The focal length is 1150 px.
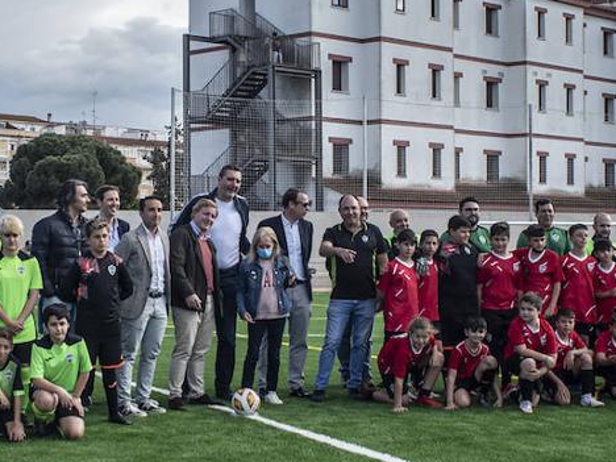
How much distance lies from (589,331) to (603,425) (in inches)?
69.8

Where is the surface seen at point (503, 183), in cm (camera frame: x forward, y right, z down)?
(4765, 789, -194)

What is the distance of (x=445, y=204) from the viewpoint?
1691 inches

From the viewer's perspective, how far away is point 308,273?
10.7 meters

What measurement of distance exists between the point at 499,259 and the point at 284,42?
31.0 meters

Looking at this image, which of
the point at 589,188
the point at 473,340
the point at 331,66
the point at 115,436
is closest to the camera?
the point at 115,436

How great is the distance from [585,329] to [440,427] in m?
2.45

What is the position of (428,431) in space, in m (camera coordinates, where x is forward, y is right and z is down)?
(8.92, 0.91, 1.52)

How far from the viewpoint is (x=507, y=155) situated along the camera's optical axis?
1892 inches

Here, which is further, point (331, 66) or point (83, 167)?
point (83, 167)

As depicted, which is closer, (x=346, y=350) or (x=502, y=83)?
(x=346, y=350)

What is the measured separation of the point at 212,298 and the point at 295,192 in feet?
4.19

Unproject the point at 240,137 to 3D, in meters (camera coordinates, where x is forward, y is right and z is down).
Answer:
(40.54, -2.41, -3.31)

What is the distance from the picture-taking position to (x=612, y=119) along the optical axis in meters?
52.9

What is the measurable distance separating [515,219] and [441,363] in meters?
33.3

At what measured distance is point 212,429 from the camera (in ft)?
28.6

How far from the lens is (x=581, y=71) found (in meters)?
50.5

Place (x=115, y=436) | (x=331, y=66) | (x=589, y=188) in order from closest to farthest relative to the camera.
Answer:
(x=115, y=436) < (x=331, y=66) < (x=589, y=188)

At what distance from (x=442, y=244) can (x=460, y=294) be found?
0.48m

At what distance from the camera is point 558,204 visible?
48512 mm

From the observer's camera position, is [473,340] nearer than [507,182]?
Yes

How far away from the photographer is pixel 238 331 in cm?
1745

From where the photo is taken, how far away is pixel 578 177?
166 ft
